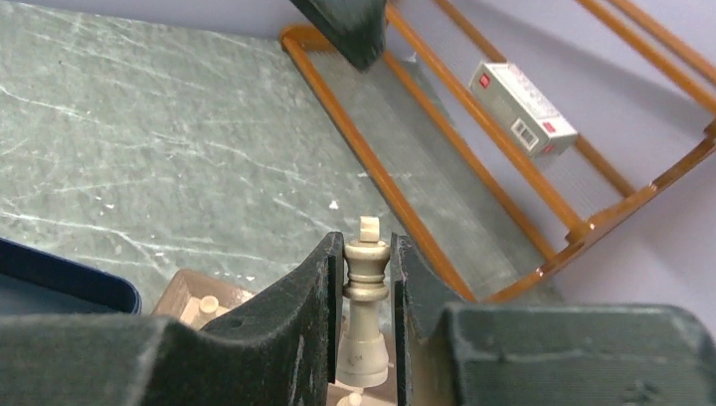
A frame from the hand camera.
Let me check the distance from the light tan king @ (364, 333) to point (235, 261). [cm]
30.5 cm.

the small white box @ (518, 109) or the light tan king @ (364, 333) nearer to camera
The light tan king.

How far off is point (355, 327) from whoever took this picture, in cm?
13.9 cm.

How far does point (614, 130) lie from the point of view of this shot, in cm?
47.4 cm.

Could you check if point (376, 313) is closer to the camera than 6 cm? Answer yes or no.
No.

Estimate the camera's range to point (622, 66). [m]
0.458 m.

